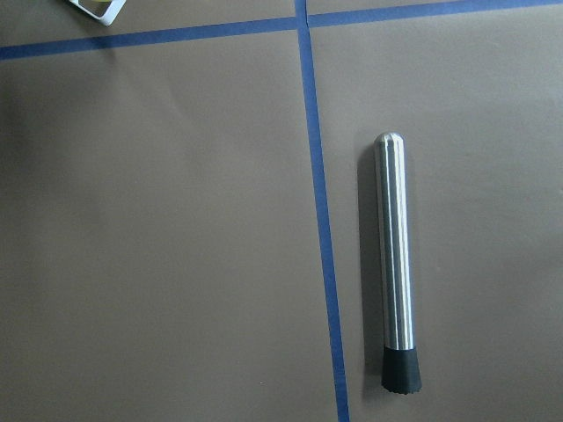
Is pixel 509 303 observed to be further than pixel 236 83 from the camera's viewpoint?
Yes

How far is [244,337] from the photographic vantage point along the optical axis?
345 mm

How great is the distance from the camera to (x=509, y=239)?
34.9 cm

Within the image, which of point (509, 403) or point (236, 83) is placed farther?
point (509, 403)

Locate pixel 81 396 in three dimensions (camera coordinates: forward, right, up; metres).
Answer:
(0.343, -0.169, -0.154)

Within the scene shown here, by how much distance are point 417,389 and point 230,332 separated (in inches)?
6.33

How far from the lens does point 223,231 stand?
1.110 ft

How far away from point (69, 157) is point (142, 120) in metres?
0.065

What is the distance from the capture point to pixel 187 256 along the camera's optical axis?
0.338 metres

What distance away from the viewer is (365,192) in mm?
341

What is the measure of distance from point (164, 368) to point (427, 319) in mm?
227

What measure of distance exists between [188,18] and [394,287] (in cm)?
27.2

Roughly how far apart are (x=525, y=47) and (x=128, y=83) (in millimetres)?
325

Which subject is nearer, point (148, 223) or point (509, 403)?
point (148, 223)

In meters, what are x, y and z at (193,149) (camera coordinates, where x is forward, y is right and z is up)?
(0.332, -0.072, 0.052)

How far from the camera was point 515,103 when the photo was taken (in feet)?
1.116

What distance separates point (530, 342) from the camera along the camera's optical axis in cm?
35.6

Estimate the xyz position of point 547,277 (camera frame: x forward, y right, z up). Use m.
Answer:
(0.352, 0.230, -0.055)

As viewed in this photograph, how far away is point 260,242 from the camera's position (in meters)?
0.340

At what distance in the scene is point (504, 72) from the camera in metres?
0.338

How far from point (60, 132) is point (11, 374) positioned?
0.676ft
